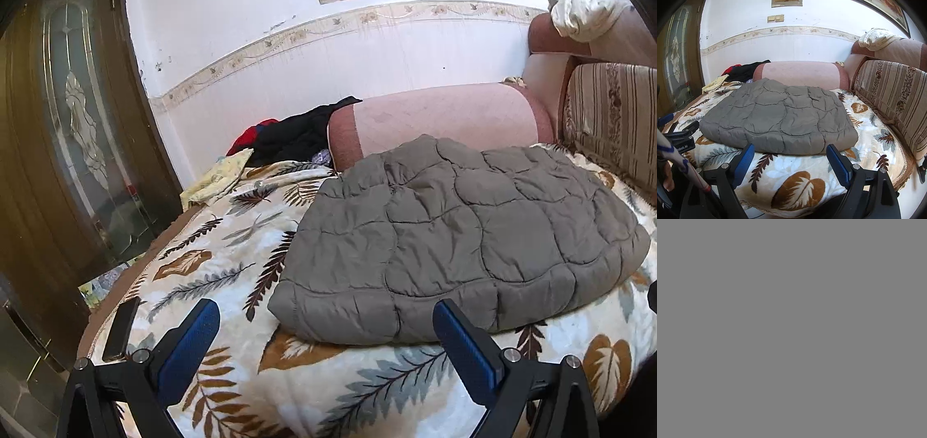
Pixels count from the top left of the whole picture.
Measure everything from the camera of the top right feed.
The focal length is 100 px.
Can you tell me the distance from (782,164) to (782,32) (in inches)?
43.59

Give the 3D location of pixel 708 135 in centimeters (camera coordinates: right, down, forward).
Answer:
(-27.7, 6.6, 26.5)

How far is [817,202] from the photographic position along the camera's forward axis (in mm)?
172

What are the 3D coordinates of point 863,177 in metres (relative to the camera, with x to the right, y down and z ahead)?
(0.054, 0.045, 0.052)

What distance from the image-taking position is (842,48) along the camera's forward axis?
82.2 centimetres

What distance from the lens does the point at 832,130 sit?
0.818ft

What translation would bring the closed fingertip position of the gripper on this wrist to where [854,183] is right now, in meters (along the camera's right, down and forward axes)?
(0.043, 0.009, -0.080)

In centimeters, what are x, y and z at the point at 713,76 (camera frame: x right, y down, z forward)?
(-103.5, -54.0, 103.9)

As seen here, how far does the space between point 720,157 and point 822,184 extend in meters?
0.303

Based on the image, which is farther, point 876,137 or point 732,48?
point 732,48

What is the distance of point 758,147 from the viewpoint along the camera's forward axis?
254mm

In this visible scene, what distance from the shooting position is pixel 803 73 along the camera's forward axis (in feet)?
2.452

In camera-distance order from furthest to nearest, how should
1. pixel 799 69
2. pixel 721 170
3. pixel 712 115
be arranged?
pixel 799 69 → pixel 712 115 → pixel 721 170

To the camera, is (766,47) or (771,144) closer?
(771,144)

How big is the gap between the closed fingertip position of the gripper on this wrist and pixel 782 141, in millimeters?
115

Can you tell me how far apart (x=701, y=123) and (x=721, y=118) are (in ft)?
0.313

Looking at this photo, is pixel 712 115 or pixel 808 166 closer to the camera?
pixel 808 166

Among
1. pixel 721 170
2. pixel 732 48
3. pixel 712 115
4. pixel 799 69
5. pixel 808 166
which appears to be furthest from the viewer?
pixel 732 48

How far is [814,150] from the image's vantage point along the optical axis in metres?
0.246

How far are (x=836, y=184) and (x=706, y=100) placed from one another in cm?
95.8

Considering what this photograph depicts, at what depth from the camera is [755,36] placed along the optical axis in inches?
31.73

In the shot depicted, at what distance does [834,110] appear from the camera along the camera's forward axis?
0.313 meters

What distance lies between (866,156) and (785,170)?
0.242 metres

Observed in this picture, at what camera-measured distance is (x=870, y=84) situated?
53.2cm

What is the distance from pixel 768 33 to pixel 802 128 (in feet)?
3.487

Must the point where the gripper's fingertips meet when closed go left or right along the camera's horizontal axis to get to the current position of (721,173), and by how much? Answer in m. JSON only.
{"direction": "left", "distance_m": 0.055}

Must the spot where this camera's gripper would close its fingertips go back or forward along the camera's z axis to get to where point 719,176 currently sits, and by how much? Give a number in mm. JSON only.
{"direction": "back", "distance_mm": 75}
